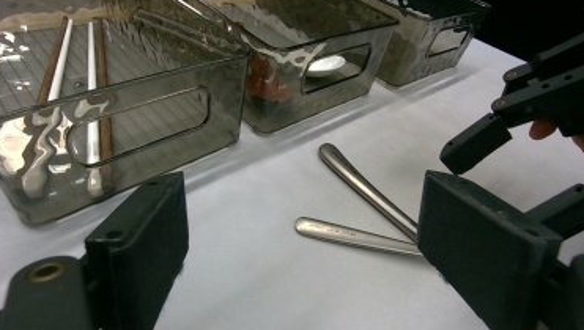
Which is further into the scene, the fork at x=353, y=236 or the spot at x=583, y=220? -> fork at x=353, y=236
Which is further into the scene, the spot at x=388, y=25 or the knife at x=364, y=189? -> spot at x=388, y=25
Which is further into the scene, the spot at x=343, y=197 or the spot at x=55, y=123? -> spot at x=343, y=197
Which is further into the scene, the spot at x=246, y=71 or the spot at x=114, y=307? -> spot at x=246, y=71
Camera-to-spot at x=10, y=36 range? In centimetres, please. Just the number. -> 31.5
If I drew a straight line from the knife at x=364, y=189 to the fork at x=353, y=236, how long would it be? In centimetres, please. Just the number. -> 4.3
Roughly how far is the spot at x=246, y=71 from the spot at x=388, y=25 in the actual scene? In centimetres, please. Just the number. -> 14.9
